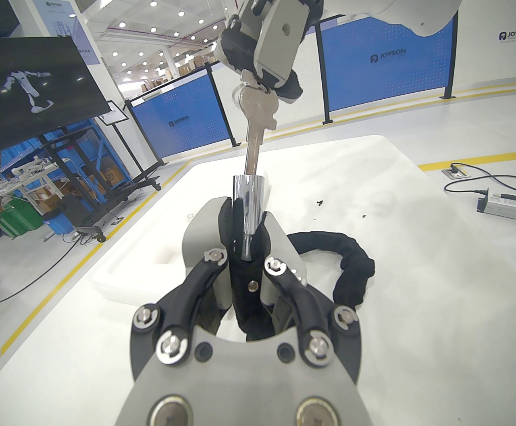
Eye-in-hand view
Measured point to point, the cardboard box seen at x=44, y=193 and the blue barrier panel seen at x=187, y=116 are 2183 mm apart.
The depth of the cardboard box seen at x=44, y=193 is 2206 mm.
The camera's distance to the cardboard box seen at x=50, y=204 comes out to 2245 mm.
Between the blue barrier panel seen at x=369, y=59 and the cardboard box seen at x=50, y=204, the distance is 4288 mm.
